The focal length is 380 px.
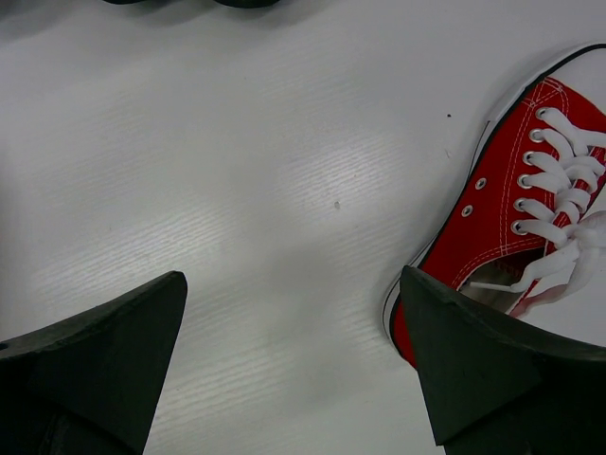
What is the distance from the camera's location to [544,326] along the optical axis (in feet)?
0.92

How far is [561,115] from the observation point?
0.752 feet

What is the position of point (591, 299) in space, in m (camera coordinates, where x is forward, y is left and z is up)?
(0.280, -0.217, -0.052)

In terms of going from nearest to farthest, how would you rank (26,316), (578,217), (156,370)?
(156,370), (578,217), (26,316)

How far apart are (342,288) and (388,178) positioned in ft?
0.29

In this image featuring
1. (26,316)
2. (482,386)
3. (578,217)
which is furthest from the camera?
(26,316)

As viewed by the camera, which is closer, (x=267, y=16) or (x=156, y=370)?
(x=156, y=370)

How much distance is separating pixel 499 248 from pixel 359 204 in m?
0.10

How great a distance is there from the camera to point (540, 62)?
279 mm

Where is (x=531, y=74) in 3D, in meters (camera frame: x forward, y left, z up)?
(0.276, -0.169, 0.116)

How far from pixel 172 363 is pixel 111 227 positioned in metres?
0.11

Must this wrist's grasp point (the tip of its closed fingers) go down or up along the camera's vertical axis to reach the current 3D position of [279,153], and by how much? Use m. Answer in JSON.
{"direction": "up", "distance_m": 0.076}

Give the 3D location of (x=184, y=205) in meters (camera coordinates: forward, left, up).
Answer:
(0.273, 0.088, 0.018)

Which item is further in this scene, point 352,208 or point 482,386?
point 352,208

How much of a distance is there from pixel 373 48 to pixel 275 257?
17.1 cm

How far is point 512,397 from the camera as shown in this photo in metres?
0.07

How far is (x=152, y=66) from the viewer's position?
0.895 feet

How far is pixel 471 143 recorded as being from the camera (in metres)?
0.28

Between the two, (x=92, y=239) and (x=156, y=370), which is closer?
(x=156, y=370)

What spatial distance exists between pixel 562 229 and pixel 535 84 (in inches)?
4.19

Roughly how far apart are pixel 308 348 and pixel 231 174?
0.14 meters

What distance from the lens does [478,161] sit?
0.25 metres

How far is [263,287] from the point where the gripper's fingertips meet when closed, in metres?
0.13

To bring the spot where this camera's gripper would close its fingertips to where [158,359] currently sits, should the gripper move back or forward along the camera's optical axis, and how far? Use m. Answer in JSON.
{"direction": "back", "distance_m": 0.027}

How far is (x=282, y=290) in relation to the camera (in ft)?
0.90

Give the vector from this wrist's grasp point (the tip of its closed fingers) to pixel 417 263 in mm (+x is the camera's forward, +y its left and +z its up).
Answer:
(109, -83, -4)

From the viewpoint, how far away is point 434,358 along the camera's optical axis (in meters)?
0.11
